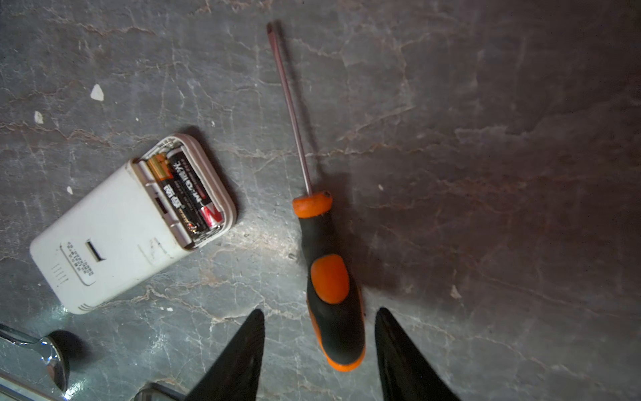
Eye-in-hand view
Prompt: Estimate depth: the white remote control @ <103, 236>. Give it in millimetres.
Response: The depth is 125 millimeters.

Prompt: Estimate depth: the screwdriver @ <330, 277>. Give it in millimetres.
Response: The depth is 99 millimeters.

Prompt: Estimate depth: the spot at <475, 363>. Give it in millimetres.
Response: The depth is 117 millimeters.

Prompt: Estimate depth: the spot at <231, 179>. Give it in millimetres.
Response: The depth is 123 millimeters.

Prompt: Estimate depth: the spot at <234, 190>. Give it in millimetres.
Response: The depth is 124 millimeters.

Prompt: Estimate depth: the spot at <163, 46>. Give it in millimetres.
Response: The depth is 115 millimeters.

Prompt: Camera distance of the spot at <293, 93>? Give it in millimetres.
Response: Maybe 108 millimeters.

